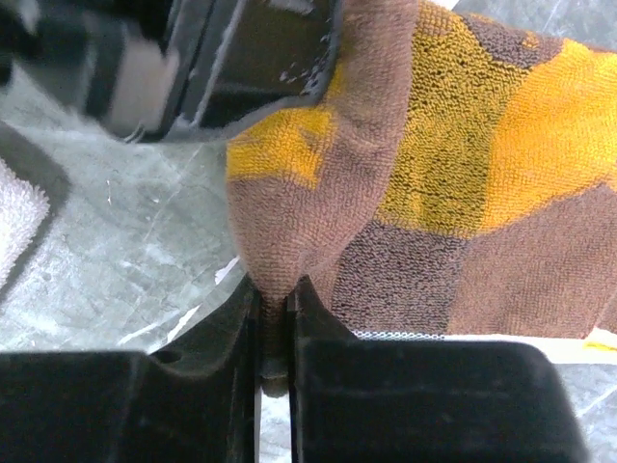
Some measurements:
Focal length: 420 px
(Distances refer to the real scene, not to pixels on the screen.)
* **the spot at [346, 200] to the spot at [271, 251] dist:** 29 mm
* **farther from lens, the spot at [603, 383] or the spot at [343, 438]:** The spot at [603, 383]
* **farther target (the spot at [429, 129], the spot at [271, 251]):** The spot at [429, 129]
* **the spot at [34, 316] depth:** 139 mm
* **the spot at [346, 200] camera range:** 134 mm
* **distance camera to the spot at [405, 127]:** 143 mm
